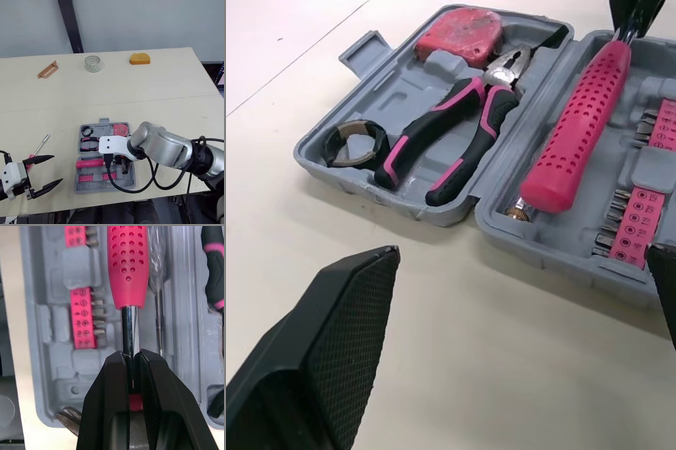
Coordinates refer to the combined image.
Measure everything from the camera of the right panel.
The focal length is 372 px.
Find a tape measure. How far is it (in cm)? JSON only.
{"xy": [460, 29], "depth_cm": 26.9}
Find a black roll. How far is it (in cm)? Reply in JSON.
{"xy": [351, 143], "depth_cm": 22.7}
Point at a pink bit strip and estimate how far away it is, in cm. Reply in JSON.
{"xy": [637, 227], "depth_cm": 17.2}
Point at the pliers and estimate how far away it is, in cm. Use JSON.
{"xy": [424, 133], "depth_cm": 22.2}
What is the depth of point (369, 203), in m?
0.214
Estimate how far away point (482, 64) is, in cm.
26.0
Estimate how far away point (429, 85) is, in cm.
25.3
